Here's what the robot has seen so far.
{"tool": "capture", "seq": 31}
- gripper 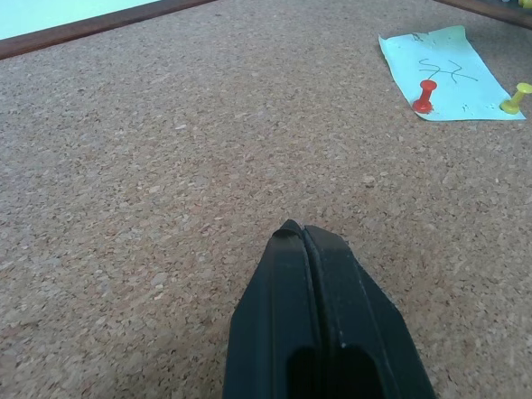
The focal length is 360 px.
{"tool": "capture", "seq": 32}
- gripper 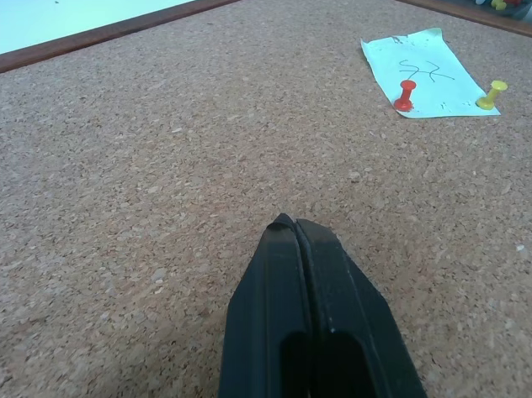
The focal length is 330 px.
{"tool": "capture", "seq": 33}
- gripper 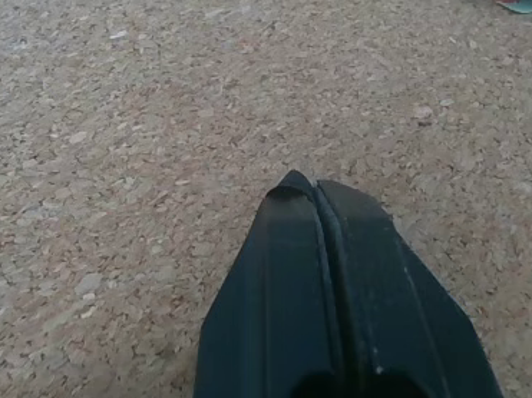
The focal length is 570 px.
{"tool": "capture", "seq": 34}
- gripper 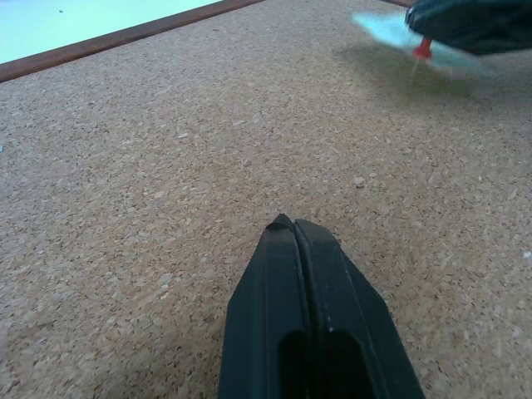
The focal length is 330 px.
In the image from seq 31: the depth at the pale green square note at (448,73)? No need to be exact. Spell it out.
nineteen centimetres
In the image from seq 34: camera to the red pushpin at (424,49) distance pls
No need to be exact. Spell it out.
thirteen centimetres
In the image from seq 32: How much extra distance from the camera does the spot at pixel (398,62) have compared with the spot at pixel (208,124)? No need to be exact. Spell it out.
four centimetres
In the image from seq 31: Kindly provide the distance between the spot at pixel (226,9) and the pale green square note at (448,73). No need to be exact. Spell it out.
fourteen centimetres
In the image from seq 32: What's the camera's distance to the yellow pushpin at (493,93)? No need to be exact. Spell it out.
sixteen centimetres
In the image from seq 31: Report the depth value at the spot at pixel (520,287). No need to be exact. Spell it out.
ten centimetres
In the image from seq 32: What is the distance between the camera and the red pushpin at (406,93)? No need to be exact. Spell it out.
fifteen centimetres
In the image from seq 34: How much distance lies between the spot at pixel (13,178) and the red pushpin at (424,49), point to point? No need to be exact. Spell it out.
seventeen centimetres
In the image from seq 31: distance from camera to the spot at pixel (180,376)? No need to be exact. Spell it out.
eight centimetres
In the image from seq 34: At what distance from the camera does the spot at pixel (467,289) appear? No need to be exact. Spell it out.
ten centimetres
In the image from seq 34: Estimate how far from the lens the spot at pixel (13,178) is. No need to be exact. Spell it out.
twelve centimetres
